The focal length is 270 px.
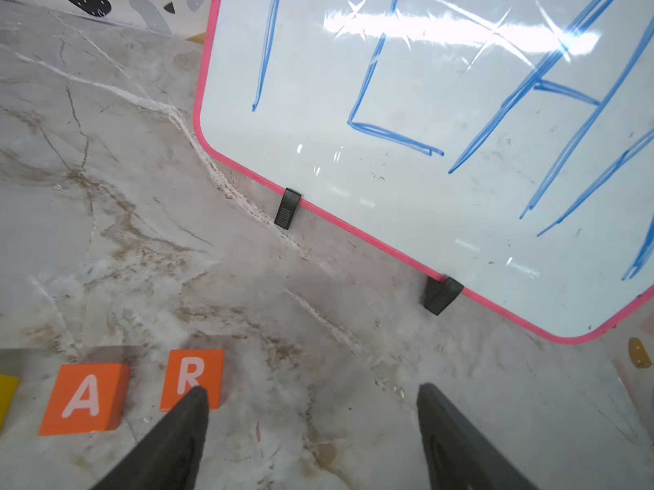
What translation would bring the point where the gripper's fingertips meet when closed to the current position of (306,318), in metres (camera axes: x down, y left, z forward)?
(0.000, 0.011, 0.104)

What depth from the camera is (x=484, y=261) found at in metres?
0.210

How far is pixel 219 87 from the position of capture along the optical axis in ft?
0.645

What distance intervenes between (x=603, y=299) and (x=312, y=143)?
0.761ft

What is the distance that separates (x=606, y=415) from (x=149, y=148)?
0.428 meters

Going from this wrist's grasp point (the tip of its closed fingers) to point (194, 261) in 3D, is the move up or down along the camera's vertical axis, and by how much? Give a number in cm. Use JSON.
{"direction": "up", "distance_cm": 3.9}

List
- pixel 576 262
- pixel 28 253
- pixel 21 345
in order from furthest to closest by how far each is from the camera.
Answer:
pixel 576 262, pixel 28 253, pixel 21 345

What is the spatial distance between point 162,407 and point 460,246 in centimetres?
21.3

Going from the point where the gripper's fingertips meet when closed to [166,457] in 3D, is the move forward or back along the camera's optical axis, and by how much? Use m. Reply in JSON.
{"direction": "back", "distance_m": 0.027}

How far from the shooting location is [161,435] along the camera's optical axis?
0.227 feet

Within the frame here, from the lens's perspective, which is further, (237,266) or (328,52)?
(237,266)

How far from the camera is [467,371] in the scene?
21.6cm

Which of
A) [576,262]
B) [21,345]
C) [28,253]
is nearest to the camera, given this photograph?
[21,345]

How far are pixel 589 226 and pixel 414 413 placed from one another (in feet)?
0.532

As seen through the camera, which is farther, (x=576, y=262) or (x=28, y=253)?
(x=576, y=262)

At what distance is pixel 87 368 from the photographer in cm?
14.0

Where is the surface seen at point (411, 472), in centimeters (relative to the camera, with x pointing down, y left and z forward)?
(13.1, -5.2, 17.4)

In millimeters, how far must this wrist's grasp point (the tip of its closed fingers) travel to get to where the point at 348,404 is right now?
99

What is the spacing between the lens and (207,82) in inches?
7.76

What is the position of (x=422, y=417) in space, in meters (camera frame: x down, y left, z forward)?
(0.054, -0.032, 0.095)

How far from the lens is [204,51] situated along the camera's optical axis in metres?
0.189

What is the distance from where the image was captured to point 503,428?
20.3cm

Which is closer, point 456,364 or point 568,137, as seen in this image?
point 568,137

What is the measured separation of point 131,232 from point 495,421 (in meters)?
0.291

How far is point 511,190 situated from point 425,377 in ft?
0.440

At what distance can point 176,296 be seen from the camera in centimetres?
18.2

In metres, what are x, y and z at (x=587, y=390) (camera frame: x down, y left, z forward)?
(0.112, -0.214, 0.238)
